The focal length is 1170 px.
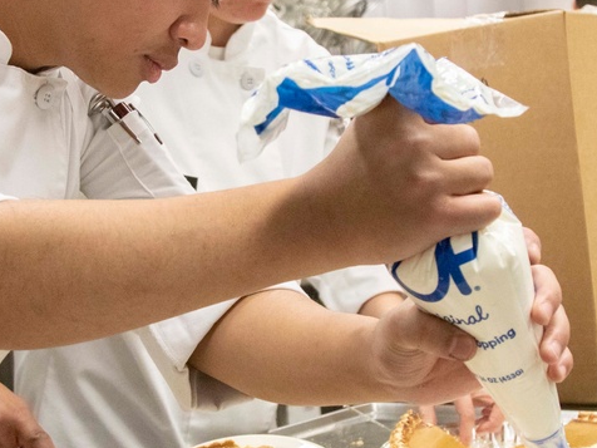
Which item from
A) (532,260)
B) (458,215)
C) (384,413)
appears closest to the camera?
(458,215)

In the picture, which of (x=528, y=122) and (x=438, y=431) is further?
(x=528, y=122)

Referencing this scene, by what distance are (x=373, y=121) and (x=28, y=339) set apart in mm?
310

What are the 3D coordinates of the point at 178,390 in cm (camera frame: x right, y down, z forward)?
(-16, 22, 155)

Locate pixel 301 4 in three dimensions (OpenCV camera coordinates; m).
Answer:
(0.01, -0.81, 4.34)

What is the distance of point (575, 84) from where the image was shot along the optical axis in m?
2.06

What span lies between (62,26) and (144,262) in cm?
43

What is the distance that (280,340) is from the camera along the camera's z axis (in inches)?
56.3

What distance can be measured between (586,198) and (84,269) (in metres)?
1.36

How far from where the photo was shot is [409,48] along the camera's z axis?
84 centimetres

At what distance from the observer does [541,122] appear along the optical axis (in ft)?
6.88

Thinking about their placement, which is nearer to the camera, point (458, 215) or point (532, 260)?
point (458, 215)

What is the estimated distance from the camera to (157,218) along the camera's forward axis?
893 mm

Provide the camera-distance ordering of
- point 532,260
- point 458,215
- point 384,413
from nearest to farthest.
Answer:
point 458,215 < point 532,260 < point 384,413

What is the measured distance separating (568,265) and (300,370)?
0.83 metres

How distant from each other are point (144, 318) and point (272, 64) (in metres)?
1.60

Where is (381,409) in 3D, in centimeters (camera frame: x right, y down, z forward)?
(14, 32, 207)

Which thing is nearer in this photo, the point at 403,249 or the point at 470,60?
the point at 403,249

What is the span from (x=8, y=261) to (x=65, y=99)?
596 millimetres

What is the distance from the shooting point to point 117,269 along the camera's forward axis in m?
0.88

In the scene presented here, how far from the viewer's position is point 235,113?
2336mm

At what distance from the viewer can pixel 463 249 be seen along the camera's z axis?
3.00 feet

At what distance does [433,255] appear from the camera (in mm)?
935
